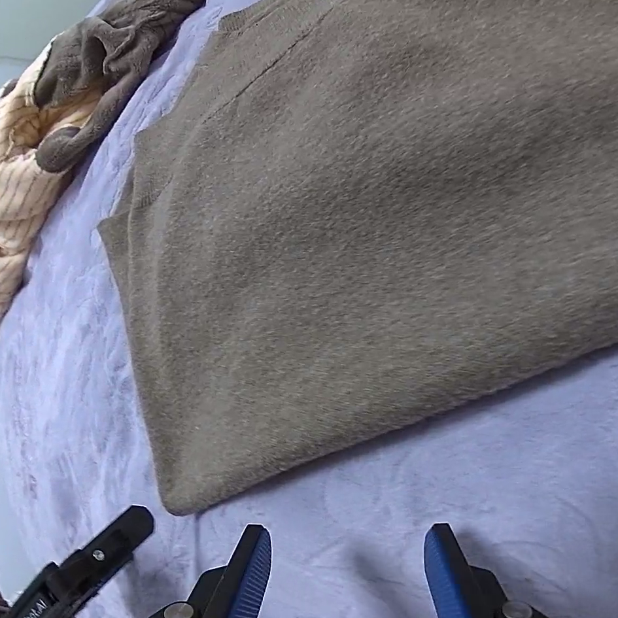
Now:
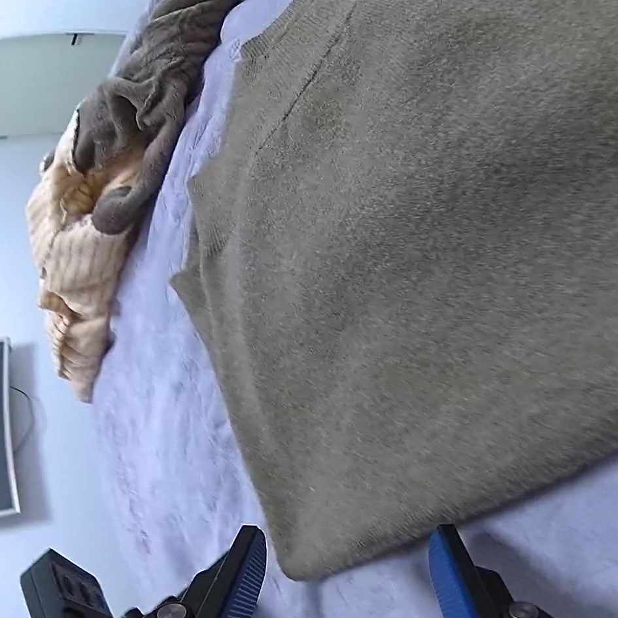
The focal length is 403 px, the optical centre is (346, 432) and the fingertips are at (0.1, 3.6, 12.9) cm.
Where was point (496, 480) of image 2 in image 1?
[352, 421]
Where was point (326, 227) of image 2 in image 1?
[247, 197]
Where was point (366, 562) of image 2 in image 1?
[238, 496]
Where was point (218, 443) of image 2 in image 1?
[116, 384]
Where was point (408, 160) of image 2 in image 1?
[328, 153]
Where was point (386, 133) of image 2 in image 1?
[317, 127]
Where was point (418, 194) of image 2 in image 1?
[329, 182]
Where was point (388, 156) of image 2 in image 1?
[313, 147]
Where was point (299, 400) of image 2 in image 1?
[196, 345]
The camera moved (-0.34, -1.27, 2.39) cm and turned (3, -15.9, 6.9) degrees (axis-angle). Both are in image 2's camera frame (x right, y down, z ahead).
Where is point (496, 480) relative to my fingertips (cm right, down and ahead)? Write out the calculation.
Same point in image 1: (352, 421)
Lens distortion: small
Without the rotation = (352, 421) rotated by (-3, 15.9, -6.9) degrees = (467, 435)
Shift in y = 435 - 480 = -45 px
Pixels from centre = 435 - 432 = 3 px
Depth = (focal length · move down - pixels from centre · move ahead) / shift = (403 · (-1.27) - 3 · 2.39) / (-45) = (-511.81 - 7.17) / (-45) = -518.98 / (-45) = 11.5 cm
Right of the camera ≈ 4.5 cm
Down from the camera ≈ 1.4 cm
Offset = (right, down, depth) - fingertips = (4.5, 1.4, 11.5) - (0.1, 3.6, 12.9) = (4.4, -2.2, -1.4) cm
Would closing now pinch that exact spot? no
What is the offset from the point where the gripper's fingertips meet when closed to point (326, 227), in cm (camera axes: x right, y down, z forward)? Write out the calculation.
Same point in image 1: (247, 197)
Lens distortion: too large to triangulate
Depth by eye ≈ 14.6 cm
Right of the camera ≈ -0.8 cm
Down from the camera ≈ -8.2 cm
Offset = (right, down, depth) - fingertips = (-0.8, -8.2, 14.6) - (0.1, 3.6, 12.9) = (-0.9, -11.8, 1.7) cm
Would closing now pinch that exact spot? no
